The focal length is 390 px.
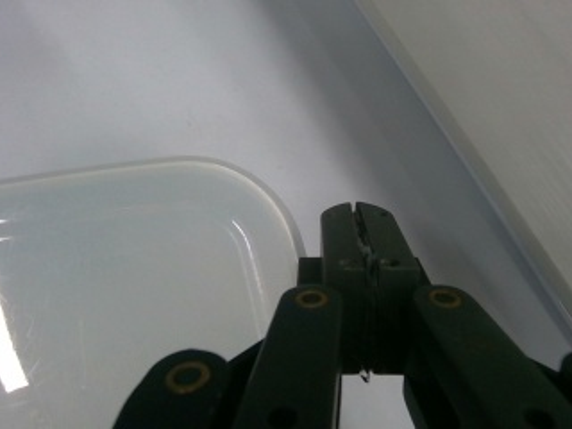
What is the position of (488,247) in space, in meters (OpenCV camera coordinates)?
(0.089, 0.015, 0.164)

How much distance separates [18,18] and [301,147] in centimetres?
13.8

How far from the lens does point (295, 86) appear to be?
0.588ft

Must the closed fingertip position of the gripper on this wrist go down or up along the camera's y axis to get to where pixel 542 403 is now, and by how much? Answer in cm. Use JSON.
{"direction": "down", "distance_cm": 1.7}

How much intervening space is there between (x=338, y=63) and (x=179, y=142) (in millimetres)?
82

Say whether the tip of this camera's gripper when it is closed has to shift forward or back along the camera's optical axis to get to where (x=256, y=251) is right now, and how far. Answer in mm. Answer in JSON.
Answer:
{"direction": "forward", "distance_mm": 50}

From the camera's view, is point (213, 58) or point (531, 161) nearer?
point (531, 161)

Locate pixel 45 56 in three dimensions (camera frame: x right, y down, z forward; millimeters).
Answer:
(-105, -69, 179)

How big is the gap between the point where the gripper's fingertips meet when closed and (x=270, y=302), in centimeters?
5.6

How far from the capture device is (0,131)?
17.1 centimetres

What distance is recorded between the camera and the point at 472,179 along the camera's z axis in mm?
170

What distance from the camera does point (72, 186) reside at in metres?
0.166

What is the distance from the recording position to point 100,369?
0.151 m

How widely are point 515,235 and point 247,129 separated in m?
0.125

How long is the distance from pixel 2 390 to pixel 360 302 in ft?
0.470

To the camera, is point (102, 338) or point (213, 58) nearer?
point (102, 338)

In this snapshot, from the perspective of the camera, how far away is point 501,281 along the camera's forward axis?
6.31 inches

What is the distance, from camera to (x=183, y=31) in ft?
0.605

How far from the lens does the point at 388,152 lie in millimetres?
173

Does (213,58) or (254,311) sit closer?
(254,311)

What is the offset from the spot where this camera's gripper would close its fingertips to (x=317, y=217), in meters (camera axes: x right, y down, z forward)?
(-0.005, -0.005, 0.055)

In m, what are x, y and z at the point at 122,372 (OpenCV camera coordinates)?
(-0.061, 0.059, 0.151)

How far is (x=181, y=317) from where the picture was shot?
0.156 m

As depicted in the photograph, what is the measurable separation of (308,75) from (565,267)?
138 mm

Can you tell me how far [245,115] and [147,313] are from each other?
9.2 cm
